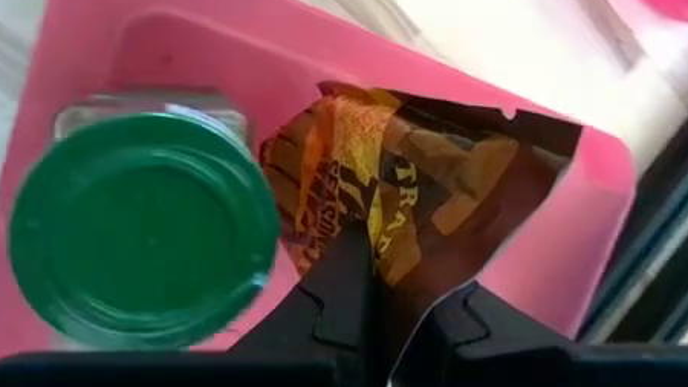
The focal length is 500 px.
- What's the depth to the orange snack bag seen at (382, 191)?
[A] 4 inches [B] 8 inches
- A
- Distance from camera: which is greater, the green-lidded jar seen at (142, 230) or the pink tray seen at (92, 0)?
[A] the pink tray [B] the green-lidded jar
- A
- How far from the orange snack bag seen at (382, 191) is the green-lidded jar seen at (142, 230)?
[A] 3 inches [B] 2 inches [C] 6 inches [D] 1 inch
- B
- depth from camera for point (488, 6)
[A] 1 inch [B] 8 inches [C] 3 inches [D] 5 inches
- B
